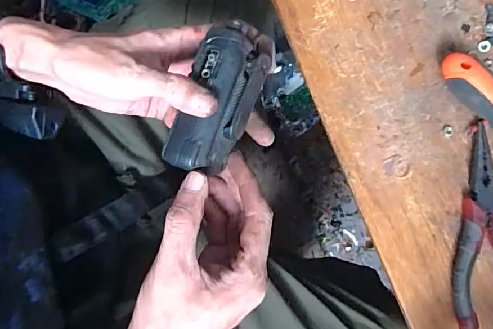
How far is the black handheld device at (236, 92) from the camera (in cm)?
27.9
